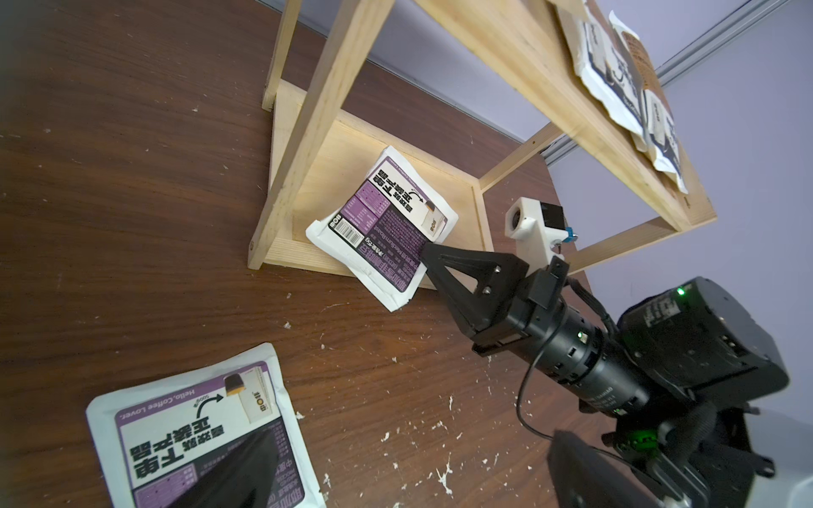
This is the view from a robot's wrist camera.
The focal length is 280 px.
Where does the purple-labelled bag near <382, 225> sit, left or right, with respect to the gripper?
left

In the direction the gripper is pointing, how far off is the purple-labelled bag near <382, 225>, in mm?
158 millimetres

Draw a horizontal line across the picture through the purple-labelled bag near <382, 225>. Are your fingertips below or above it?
below

